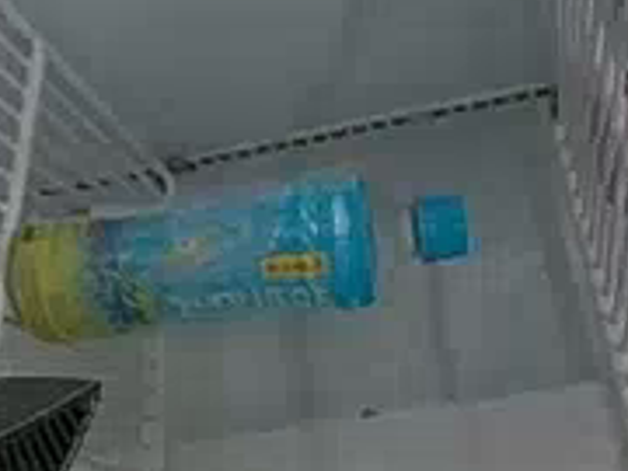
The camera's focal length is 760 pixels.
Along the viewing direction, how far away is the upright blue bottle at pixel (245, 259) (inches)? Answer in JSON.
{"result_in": 13.1}

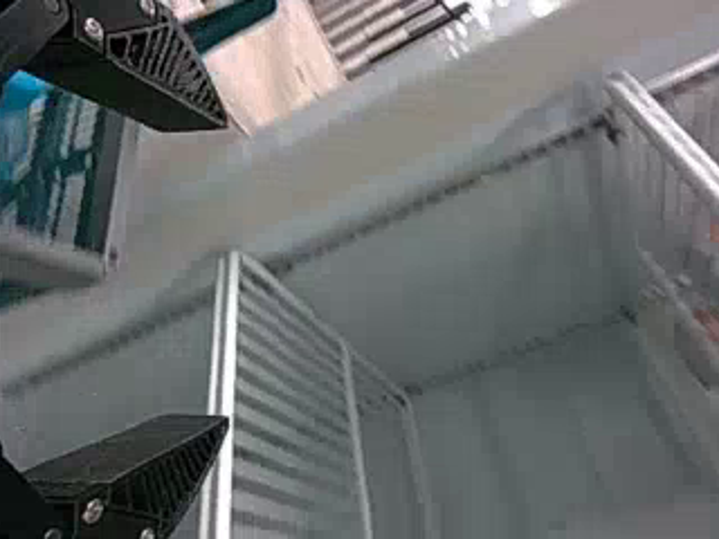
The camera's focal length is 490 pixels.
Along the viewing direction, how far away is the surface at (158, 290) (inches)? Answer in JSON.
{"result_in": 15.7}

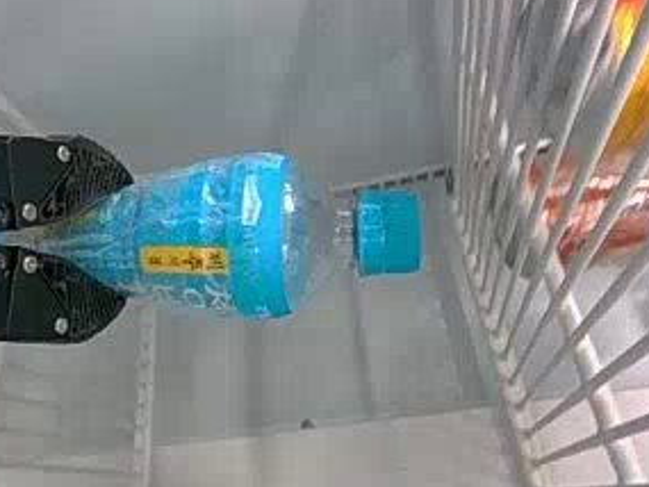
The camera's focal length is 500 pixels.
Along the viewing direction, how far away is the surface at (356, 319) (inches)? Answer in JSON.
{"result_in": 17.0}

